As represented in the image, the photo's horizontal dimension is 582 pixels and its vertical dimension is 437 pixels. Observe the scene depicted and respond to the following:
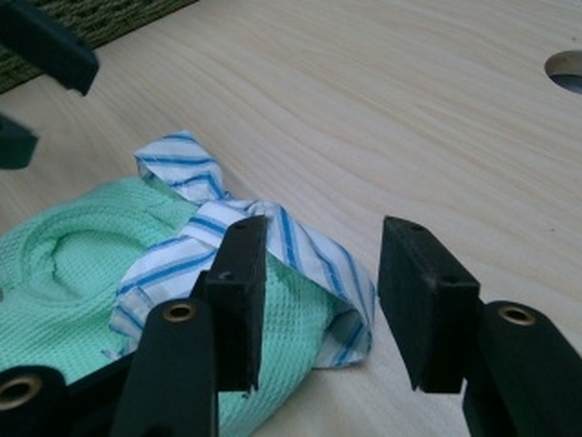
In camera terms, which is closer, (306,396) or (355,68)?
(306,396)

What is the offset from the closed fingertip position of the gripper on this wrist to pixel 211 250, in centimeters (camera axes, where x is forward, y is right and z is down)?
(4.2, -3.8, 0.4)

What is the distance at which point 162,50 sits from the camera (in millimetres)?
308

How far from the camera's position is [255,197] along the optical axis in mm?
213

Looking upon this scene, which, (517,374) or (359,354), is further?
(359,354)

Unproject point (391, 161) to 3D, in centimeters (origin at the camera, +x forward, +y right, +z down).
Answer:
(22.1, 5.6, -3.2)

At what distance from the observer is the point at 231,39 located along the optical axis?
0.308 meters

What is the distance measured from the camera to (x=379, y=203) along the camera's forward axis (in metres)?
0.204

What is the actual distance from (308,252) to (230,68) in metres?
0.188

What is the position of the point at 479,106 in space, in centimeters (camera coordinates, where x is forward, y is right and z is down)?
(23.9, 11.3, -6.7)

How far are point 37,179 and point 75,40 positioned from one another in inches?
4.23

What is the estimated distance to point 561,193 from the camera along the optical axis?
19.8 centimetres

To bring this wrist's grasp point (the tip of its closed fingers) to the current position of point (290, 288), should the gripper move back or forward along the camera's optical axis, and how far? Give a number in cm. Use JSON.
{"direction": "forward", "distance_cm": 3.7}

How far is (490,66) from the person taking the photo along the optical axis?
0.856ft

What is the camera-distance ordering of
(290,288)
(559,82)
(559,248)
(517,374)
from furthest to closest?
(559,82), (559,248), (290,288), (517,374)

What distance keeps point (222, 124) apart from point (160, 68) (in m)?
0.087

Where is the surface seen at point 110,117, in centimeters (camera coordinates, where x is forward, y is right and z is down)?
(26.4, -12.3, -6.8)

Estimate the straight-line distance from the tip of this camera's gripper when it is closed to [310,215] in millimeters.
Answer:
92

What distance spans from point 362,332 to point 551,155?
0.148 metres

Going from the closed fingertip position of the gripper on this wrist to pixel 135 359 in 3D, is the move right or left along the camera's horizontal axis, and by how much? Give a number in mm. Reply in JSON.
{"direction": "left", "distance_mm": 30}

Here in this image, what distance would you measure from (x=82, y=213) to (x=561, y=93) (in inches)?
11.03

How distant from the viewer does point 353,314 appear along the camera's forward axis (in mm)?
155

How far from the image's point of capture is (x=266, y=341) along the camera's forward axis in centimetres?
14.6

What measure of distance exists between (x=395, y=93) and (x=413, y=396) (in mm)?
180

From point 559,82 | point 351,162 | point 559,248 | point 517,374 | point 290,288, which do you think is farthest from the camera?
point 559,82

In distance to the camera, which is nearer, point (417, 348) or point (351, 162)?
point (417, 348)

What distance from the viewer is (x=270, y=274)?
0.150 meters
